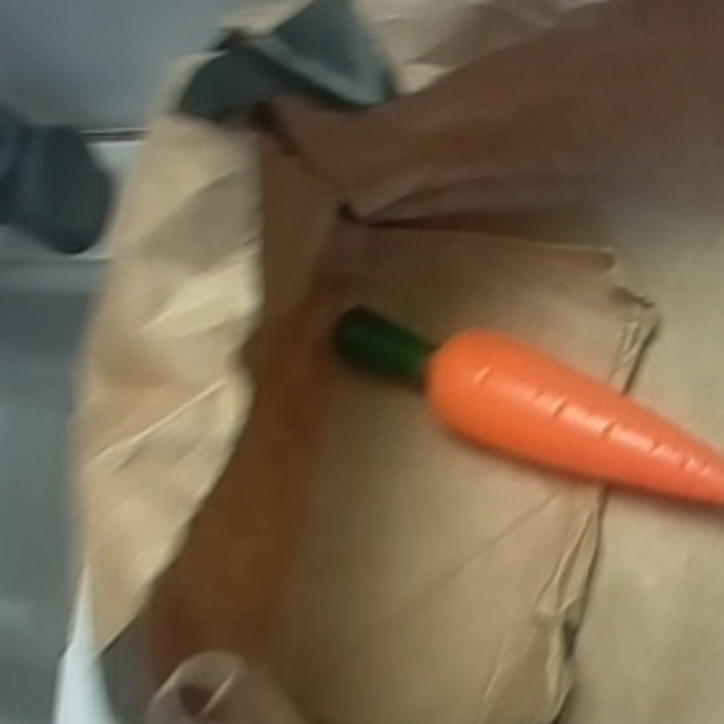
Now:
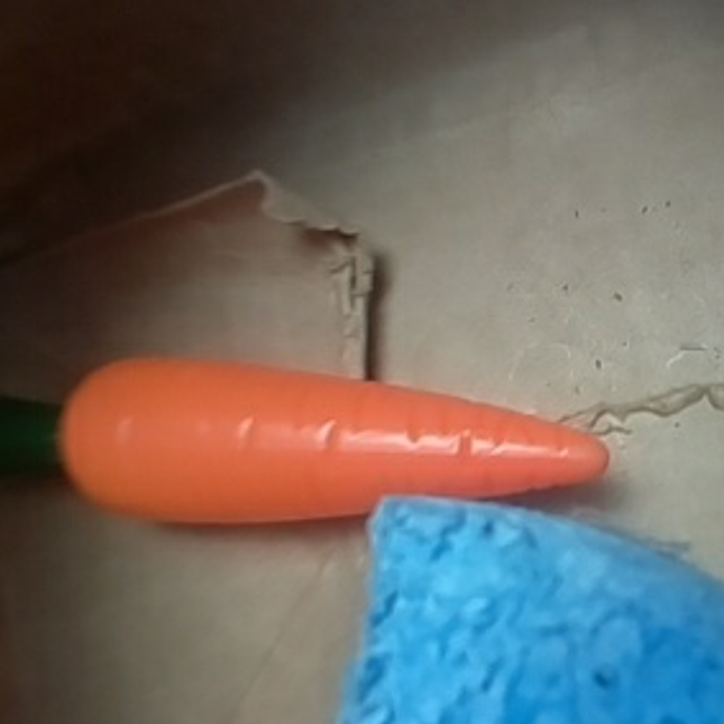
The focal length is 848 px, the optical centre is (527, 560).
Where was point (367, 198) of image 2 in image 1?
[660, 278]
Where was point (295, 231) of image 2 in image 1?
[616, 289]
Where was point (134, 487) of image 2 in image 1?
[467, 410]
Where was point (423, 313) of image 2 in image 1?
[670, 364]
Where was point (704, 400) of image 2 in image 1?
out of view
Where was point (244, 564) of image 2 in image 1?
[498, 478]
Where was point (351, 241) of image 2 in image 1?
[647, 307]
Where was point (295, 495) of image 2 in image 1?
[566, 451]
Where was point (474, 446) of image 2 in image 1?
[689, 464]
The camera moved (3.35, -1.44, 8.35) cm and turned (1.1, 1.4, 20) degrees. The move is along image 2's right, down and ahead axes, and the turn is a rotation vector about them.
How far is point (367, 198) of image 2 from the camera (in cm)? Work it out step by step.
In image 1: (660, 278)
Lens distortion: small
With the camera's turn undone = (660, 278) rotated by (-1.1, -1.4, -20) degrees = (538, 272)
Parallax in x = 538 - 367 = 171 px
Pixels from centre = 538 - 527 = 11 px
Depth = (focal length * move right - pixels from centre * move ahead) / parallax = (848 * 3.35 - 11 * 8.35) / 171 = (2840.8 - 91.85) / 171 = 2748.95 / 171 = 16.1 cm
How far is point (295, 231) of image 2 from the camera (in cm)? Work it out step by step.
In image 1: (616, 289)
Lens distortion: small
With the camera's turn undone = (616, 289) rotated by (-1.1, -1.4, -20) degrees = (501, 296)
Parallax in x = 501 - 295 = 206 px
Pixels from centre = 501 - 527 = -26 px
Depth = (focal length * move right - pixels from centre * move ahead) / parallax = (848 * 3.35 - (-26) * 8.35) / 206 = (2840.8 - (-217.1)) / 206 = 3057.9 / 206 = 14.8 cm
